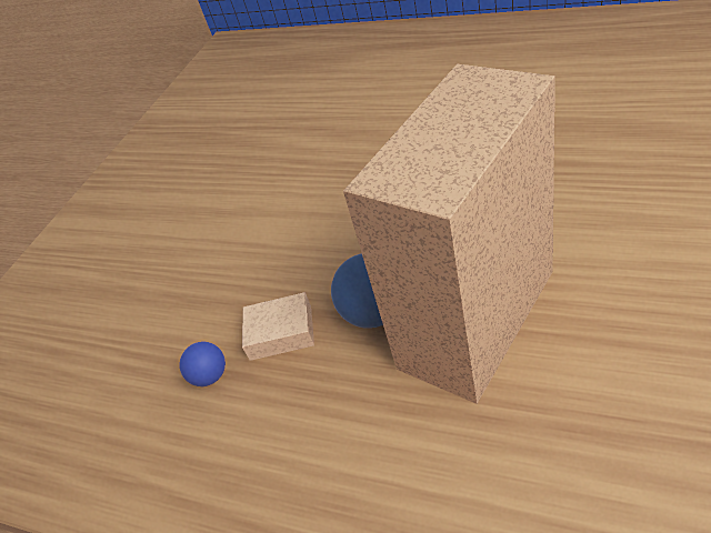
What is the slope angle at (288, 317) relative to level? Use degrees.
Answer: Roughly 0 deg.
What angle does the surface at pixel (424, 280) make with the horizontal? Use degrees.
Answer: Roughly 90 deg.
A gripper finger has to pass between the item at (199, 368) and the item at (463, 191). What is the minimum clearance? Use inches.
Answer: Roughly 6.0 inches.
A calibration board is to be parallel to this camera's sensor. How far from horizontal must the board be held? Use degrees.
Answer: Roughly 45 deg.
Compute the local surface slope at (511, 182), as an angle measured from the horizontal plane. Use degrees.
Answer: Roughly 90 deg.
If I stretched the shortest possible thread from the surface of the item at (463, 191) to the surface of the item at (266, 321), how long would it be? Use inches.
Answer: Roughly 3.3 inches.
